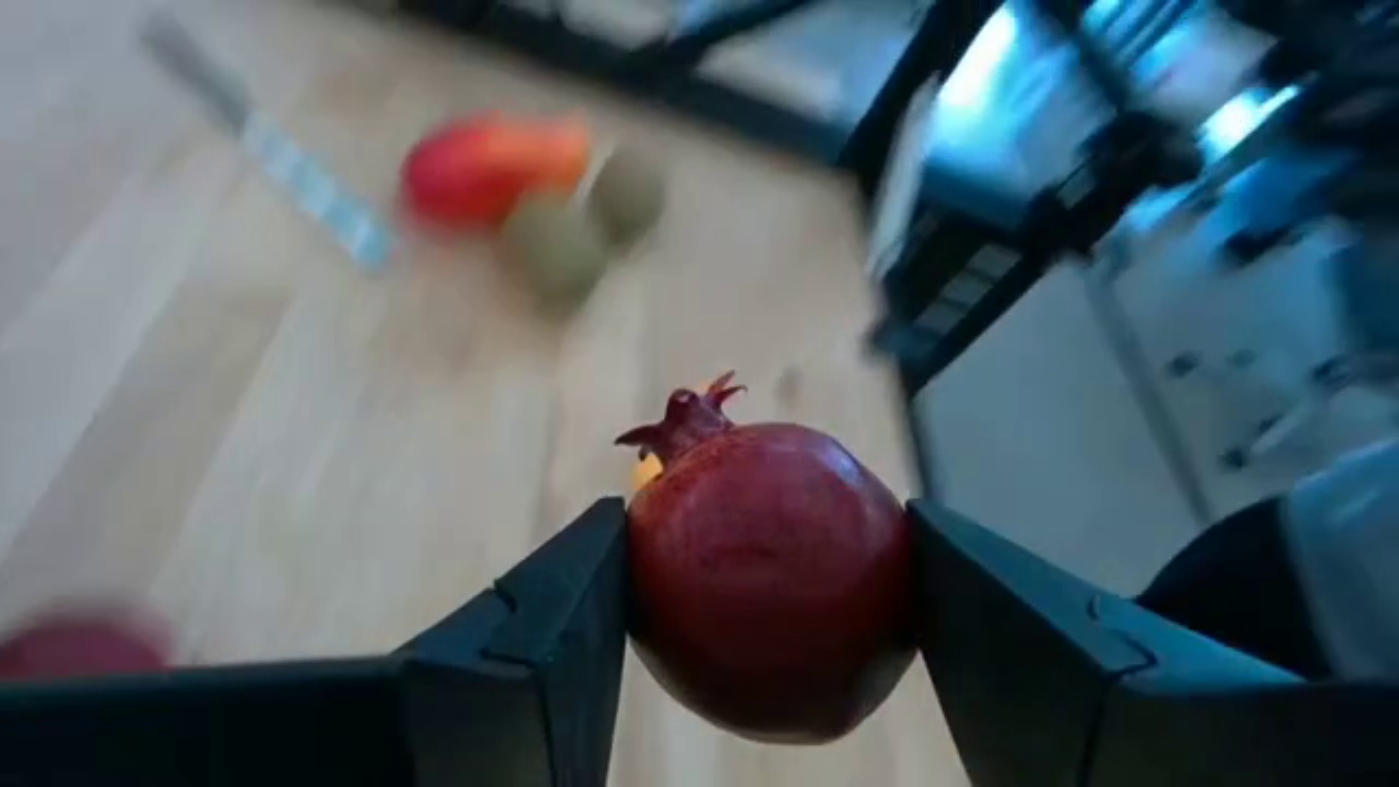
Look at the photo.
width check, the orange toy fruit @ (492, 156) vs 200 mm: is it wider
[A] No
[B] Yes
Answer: [A]
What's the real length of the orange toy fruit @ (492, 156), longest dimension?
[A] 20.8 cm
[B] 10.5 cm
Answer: [B]
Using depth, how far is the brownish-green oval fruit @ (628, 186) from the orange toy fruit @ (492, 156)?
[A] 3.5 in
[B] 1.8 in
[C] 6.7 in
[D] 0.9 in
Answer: [A]
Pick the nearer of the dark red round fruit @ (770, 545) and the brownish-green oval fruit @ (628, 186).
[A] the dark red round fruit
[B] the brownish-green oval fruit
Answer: [A]
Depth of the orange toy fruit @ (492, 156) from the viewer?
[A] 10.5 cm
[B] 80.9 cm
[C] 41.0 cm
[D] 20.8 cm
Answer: [C]
